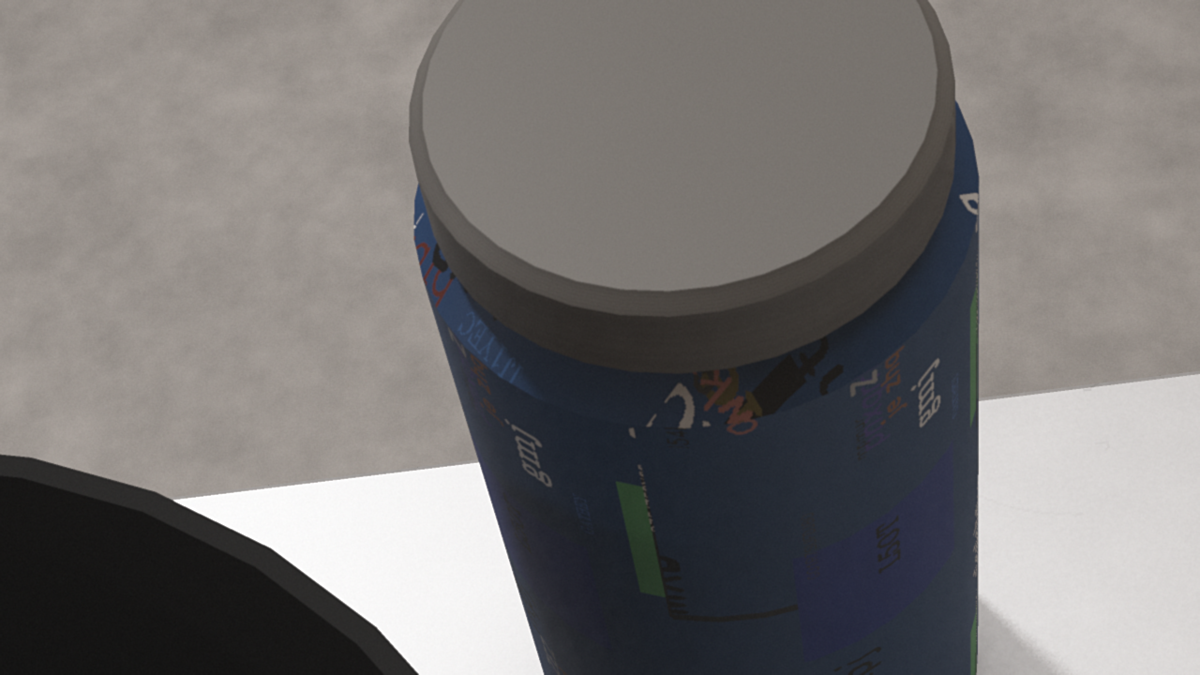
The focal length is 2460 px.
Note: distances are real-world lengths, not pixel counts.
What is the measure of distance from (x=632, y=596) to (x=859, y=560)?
29mm

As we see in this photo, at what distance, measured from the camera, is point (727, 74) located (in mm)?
284

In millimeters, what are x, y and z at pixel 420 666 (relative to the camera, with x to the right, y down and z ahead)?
(-30, 55, 410)

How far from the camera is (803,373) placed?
280mm

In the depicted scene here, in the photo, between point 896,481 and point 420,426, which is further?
point 420,426

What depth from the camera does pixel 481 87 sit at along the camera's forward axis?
28.7 centimetres

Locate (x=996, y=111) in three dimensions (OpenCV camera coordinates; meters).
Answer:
(0.234, -0.134, 1.455)

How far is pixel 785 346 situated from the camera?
0.902 feet

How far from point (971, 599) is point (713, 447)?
0.092 meters

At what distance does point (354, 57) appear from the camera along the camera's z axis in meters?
1.543

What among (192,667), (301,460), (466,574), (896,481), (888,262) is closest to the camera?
(888,262)

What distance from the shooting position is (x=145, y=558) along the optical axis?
0.306 metres

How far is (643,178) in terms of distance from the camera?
0.276 metres

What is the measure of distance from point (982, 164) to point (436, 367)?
33.8 cm

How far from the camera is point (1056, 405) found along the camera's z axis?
1.390 ft

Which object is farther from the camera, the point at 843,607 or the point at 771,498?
the point at 843,607
